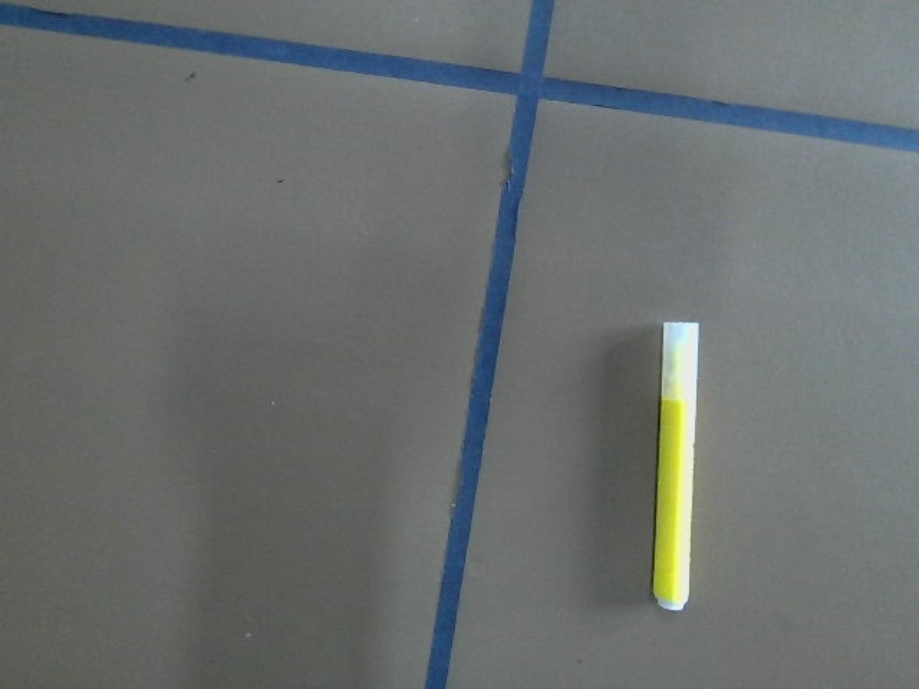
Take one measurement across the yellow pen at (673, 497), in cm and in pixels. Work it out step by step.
True size ≈ 13.4 cm
Endpoints: (669, 609), (681, 324)
Size in pixels = √((681 - 669)² + (609 - 324)²) = 285 px
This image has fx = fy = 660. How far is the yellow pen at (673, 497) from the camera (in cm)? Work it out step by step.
Distance from the camera = focal length · true size / size in pixels = 660 · 13.4 / 285 = 31.0 cm
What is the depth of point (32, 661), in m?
0.325
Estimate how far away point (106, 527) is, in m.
0.322
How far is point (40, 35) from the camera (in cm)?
31.6
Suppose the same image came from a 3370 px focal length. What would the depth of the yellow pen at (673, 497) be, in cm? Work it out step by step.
Distance from the camera = focal length · true size / size in pixels = 3370 · 13.4 / 285 = 158.4 cm
